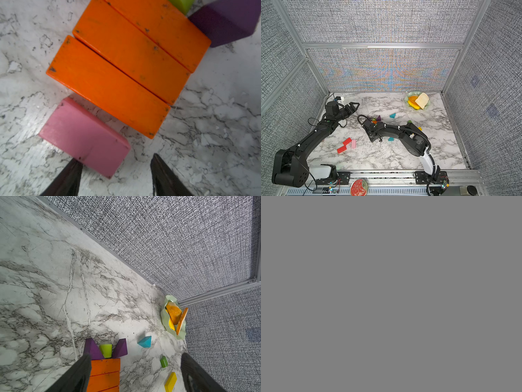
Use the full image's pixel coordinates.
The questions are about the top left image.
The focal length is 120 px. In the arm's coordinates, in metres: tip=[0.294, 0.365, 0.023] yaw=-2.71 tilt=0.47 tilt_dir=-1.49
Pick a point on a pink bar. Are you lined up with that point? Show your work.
Pink bar: pixel (84, 136)
Going straight down, the gripper lands at: (119, 163)
Gap right in the picture ≈ -0.027 m
Gap up in the picture ≈ 0.026 m
Picture right, in the arm's axes = (cos(yaw), sin(yaw)) = (cos(-2.71), sin(-2.71)) = (-0.908, -0.418)
Picture up, in the arm's axes = (-sin(yaw), cos(yaw)) = (0.418, -0.908)
Move = gap right × picture right + gap up × picture up = -0.027 × (-0.908, -0.418) + 0.026 × (0.418, -0.908) = (0.035, -0.012) m
New position = tip + move = (0.294, 0.365) + (0.035, -0.012) = (0.329, 0.353) m
Length of the move = √(0.035² + (-0.012)²) = 0.037 m
Lined up (within 0.02 m)? 0.037 ≥ 0.02, so no
